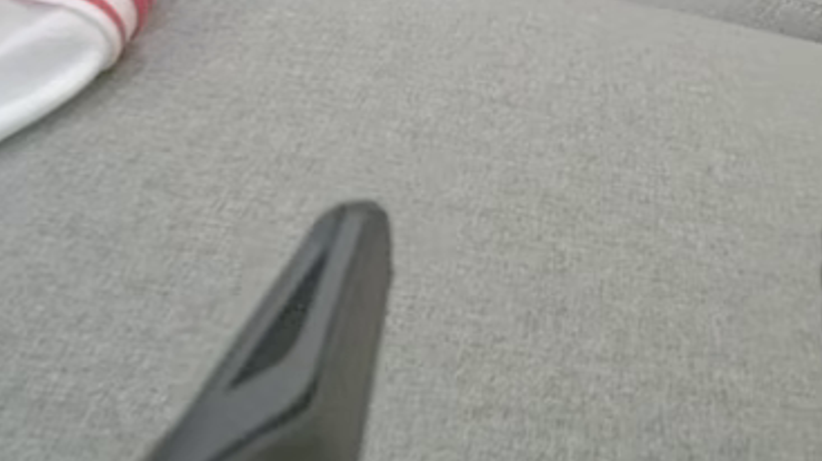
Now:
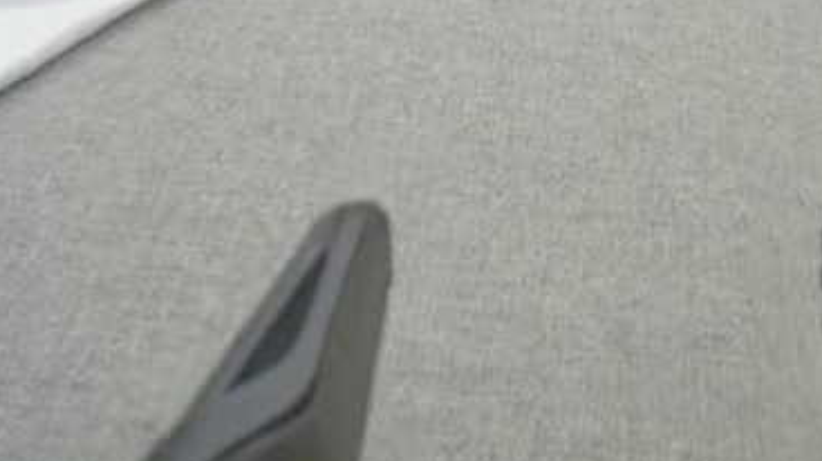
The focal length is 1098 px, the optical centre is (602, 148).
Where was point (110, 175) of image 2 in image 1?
out of view
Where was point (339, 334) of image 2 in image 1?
on the gripper
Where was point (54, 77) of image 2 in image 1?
out of view
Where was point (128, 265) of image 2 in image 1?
out of view
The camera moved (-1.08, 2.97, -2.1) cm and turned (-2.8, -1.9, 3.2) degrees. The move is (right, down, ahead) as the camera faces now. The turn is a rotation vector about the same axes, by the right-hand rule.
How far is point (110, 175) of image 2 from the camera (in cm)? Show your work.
Same point in image 1: out of view, so can't triangulate
Depth ≈ 24.7 cm
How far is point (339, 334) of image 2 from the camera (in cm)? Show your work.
Same point in image 1: it moves with the camera, so can't triangulate
Depth ≈ 8.8 cm
